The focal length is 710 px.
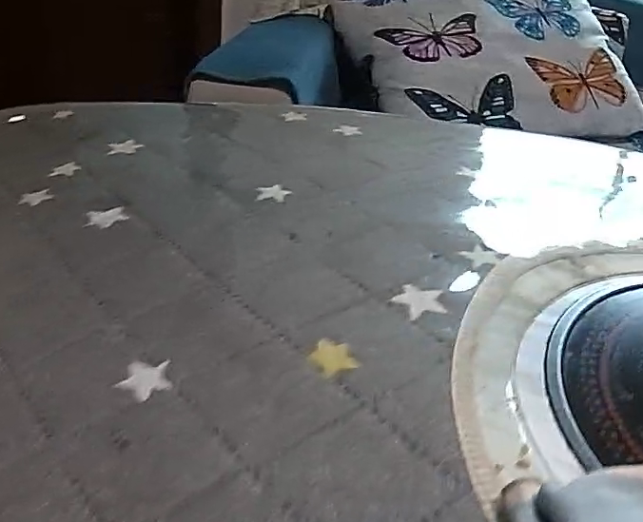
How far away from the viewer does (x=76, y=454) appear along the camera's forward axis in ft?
0.784

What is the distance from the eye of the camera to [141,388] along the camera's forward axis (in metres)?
0.272

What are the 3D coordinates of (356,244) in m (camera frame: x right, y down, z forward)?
(0.018, -0.009, 0.382)

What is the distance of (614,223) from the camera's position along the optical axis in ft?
1.405

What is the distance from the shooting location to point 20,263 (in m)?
0.364

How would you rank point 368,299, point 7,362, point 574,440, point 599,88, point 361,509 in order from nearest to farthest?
point 361,509 < point 574,440 < point 7,362 < point 368,299 < point 599,88

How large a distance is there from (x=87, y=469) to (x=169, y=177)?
0.262 metres

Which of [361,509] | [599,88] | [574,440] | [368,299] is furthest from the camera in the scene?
[599,88]

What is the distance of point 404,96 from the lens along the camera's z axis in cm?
145.5

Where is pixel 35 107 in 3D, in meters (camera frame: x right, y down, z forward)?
(-0.269, -0.154, 0.623)

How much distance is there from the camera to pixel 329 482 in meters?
0.230

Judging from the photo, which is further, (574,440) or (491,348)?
(491,348)

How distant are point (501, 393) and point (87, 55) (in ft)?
7.545

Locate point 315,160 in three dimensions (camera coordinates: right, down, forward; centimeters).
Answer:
(-0.5, -7.0, 48.9)

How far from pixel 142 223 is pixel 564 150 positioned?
33.8 centimetres

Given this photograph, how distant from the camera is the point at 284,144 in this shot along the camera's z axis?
517 millimetres

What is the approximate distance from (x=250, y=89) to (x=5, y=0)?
147.1cm

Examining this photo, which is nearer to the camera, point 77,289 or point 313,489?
point 313,489

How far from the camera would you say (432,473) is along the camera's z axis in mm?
235

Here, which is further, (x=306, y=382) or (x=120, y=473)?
(x=306, y=382)

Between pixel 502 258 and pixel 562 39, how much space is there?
51.77 inches

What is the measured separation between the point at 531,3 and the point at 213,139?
1265 millimetres

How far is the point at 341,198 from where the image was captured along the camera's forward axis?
43.6 centimetres
